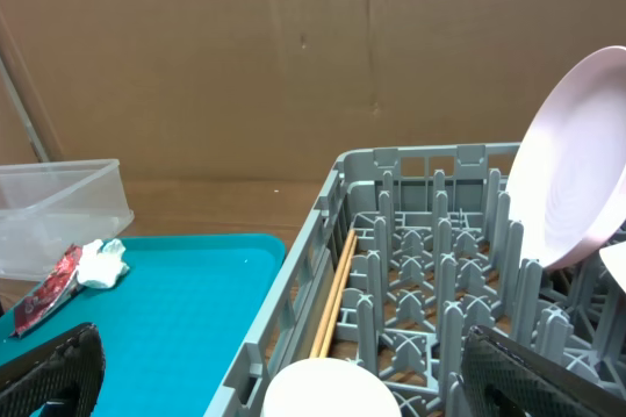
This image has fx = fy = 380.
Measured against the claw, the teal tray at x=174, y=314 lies left.
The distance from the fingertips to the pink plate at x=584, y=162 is thirty-three centimetres.
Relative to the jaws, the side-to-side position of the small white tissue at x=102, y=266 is twenty-two centimetres left.
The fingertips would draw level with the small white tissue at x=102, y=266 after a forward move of thirty-one centimetres.
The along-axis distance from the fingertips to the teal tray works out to twenty-four centimetres.
